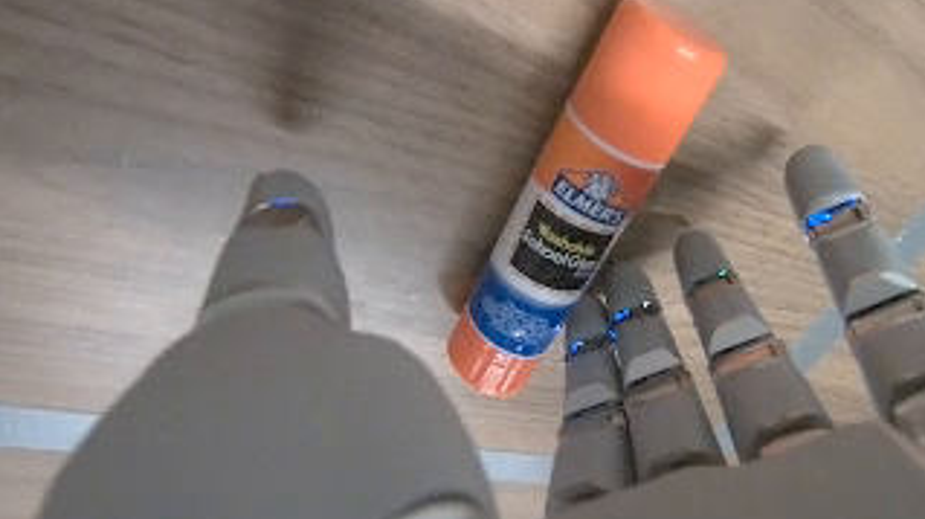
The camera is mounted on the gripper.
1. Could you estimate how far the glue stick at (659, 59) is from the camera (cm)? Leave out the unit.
13.6
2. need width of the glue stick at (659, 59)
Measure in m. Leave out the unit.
0.026
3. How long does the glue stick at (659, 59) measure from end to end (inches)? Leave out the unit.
4.1
